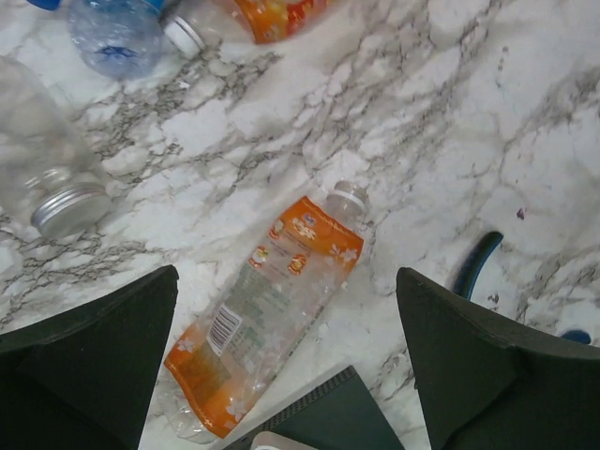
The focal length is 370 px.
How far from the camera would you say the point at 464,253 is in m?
0.32

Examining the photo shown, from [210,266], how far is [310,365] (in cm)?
11.7

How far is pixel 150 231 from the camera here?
0.31 metres

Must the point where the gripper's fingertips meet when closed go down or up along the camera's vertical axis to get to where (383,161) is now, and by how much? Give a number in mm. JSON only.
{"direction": "up", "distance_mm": 79}

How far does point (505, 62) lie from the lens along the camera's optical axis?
33.9 centimetres

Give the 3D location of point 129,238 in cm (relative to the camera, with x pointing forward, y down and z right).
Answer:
(30.8, 0.8, -14.6)

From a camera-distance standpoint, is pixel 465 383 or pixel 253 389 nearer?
pixel 465 383

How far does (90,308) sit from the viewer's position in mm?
99

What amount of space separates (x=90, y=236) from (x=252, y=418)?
202mm

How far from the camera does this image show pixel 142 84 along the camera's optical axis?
321mm

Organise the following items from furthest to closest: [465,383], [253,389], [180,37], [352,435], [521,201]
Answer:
[521,201] → [180,37] → [352,435] → [253,389] → [465,383]

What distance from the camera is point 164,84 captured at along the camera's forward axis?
1.056 ft

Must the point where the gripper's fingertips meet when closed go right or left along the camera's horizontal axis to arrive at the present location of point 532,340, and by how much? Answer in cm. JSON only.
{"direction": "right", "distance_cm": 5.4}

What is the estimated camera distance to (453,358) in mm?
94

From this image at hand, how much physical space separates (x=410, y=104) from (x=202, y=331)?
263 mm

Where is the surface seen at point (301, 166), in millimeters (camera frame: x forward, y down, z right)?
(320, -55, -1)

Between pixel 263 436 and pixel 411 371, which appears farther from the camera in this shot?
pixel 411 371

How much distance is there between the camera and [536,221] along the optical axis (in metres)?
0.33

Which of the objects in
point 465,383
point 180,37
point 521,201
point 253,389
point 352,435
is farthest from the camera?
point 521,201

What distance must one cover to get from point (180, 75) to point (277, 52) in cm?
8.9

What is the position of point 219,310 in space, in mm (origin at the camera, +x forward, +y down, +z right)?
(283, 63, -64)

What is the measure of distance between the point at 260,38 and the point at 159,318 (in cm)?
27.3

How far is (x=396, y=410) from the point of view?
0.998 feet

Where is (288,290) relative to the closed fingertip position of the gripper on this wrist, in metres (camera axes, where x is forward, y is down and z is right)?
(0.118, 0.025, -0.004)

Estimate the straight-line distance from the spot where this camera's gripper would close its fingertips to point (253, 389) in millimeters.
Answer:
139

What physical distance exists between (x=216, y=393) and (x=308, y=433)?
0.08 meters

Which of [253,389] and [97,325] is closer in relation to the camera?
[97,325]
